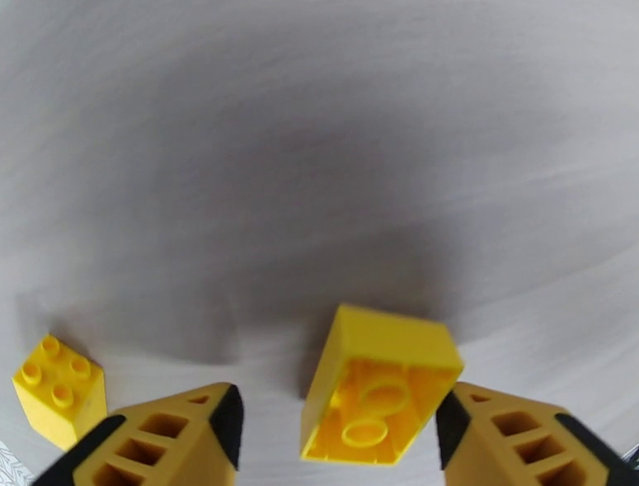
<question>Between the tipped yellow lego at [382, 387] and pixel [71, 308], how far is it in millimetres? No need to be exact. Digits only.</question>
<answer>103</answer>
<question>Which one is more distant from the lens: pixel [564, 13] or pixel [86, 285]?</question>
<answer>pixel [86, 285]</answer>
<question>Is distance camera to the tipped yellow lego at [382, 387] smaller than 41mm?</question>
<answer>nope</answer>
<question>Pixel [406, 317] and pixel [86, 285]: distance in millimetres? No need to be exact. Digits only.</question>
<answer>99</answer>
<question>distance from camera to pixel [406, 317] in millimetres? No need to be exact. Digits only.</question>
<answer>95</answer>
